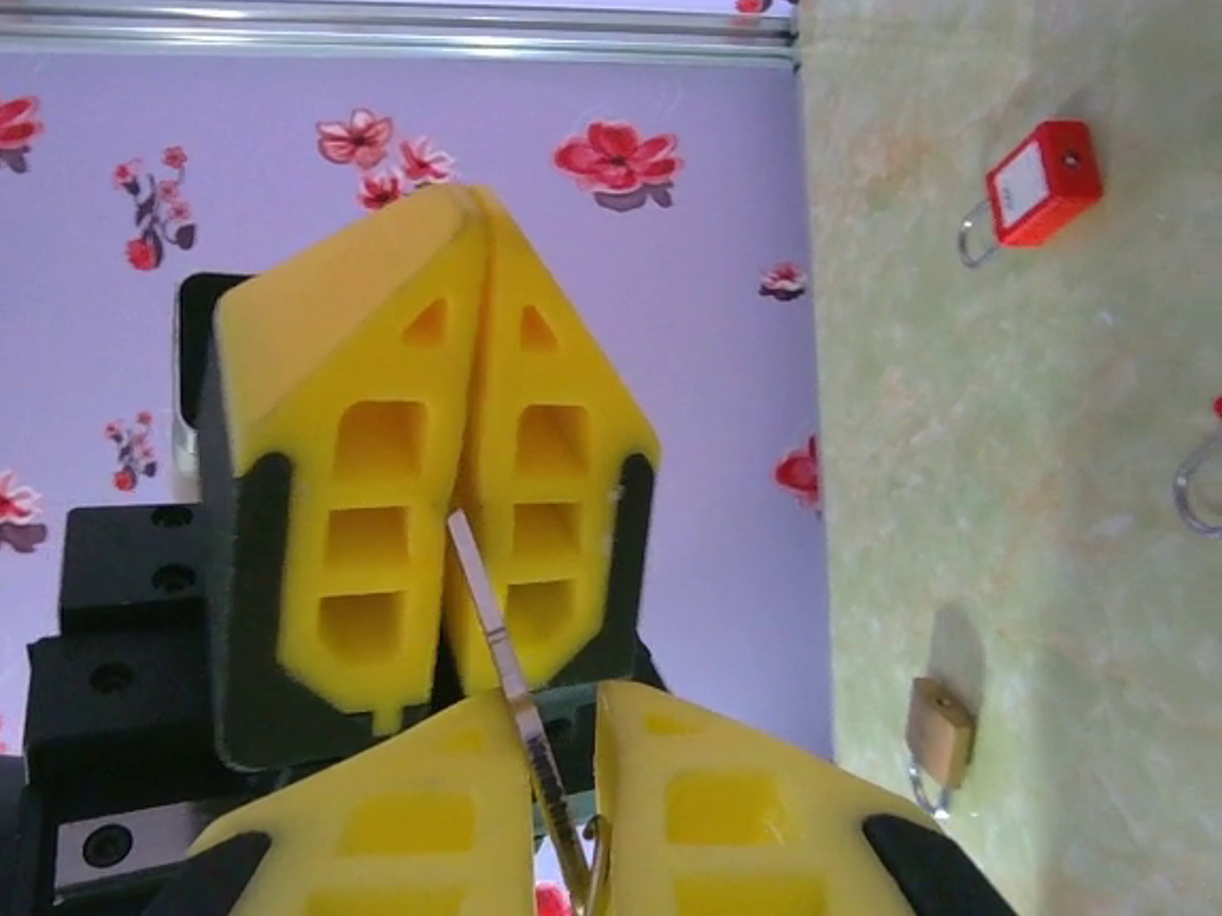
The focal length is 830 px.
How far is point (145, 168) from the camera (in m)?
0.74
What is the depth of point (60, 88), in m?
0.74
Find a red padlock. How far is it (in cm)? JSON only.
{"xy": [1044, 183], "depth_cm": 35.3}
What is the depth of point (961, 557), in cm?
45.1
